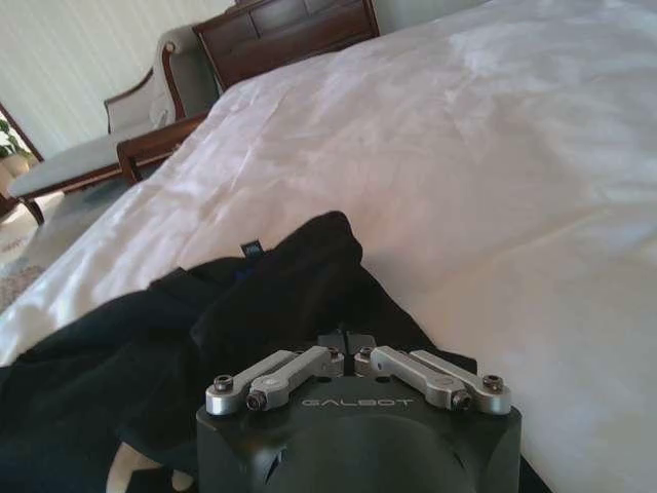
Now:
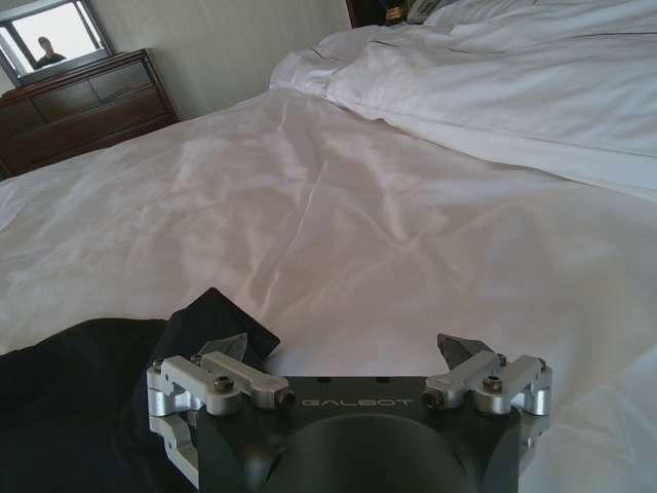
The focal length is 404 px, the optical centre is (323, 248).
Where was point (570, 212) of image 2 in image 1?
out of view
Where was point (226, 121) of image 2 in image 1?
[498, 13]
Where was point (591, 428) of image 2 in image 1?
out of view
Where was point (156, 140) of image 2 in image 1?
[403, 38]
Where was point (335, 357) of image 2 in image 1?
out of view
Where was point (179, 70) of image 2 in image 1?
out of view
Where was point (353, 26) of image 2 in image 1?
out of view
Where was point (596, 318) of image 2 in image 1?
out of view
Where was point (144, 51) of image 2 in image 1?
out of view
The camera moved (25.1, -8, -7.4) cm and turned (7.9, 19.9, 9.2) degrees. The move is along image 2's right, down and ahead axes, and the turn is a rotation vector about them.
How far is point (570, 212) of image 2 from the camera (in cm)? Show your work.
Same point in image 1: out of view, so can't triangulate
Depth ≈ 39.0 cm
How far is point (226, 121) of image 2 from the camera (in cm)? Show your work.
Same point in image 1: (498, 13)
Lens distortion: small
With the camera's turn undone = (498, 13) rotated by (-7.9, -19.9, -9.2) degrees = (313, 84)
Shift in x = 313 - 226 = 87 px
Pixels from centre = 313 - 323 = -10 px
Depth = (focal length * move right - pixels from centre * move ahead) / shift = (404 * 25.1 - (-10) * (-7.4)) / 87 = (10140.4 - 74) / 87 = 10066.4 / 87 = 115.7 cm
